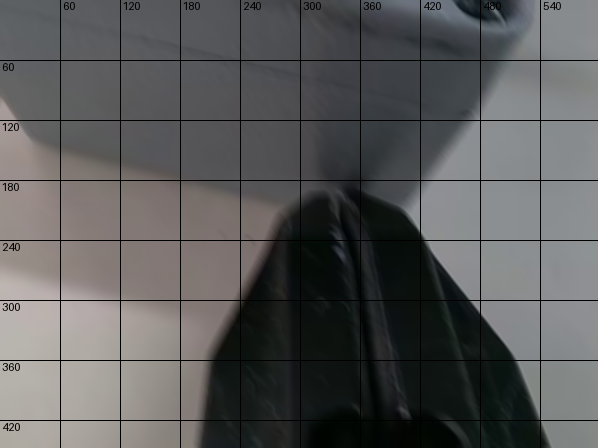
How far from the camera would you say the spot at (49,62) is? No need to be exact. Maybe 0.08 meters.
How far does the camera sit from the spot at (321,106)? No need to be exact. It's about 0.08 meters away.
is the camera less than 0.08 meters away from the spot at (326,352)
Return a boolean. true
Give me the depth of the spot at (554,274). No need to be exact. It's roughly 0.12 meters from the lens.
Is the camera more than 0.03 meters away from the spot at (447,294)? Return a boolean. true
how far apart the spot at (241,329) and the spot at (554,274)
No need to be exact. Roughly 0.07 meters in a straight line.
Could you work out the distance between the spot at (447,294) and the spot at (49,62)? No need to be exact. Straight line: 0.06 meters.
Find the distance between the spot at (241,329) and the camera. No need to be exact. 0.07 meters, roughly.
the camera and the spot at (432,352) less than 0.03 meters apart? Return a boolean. false
